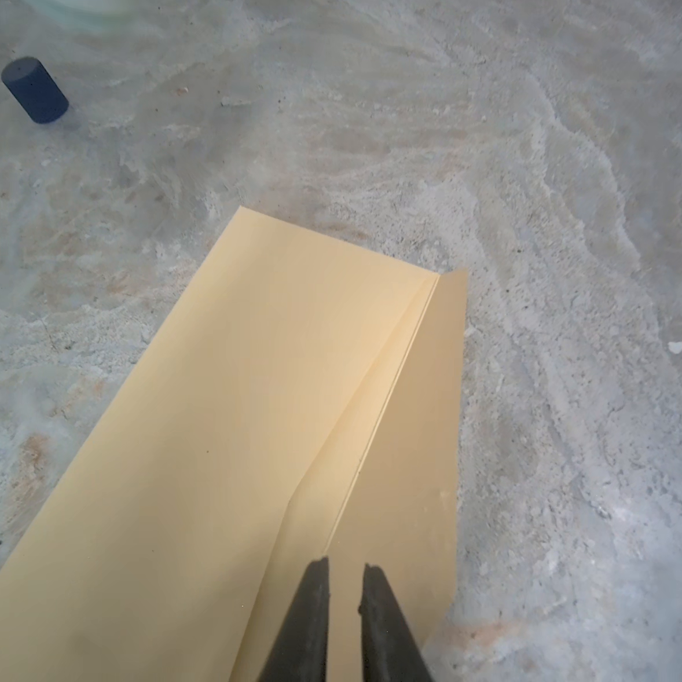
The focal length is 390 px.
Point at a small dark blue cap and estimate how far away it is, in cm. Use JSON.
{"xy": [27, 80], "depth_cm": 23.8}
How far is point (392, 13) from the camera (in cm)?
26.3
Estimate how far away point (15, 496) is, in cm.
16.0
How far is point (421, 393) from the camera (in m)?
0.157
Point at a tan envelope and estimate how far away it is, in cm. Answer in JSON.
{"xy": [270, 448], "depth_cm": 15.5}
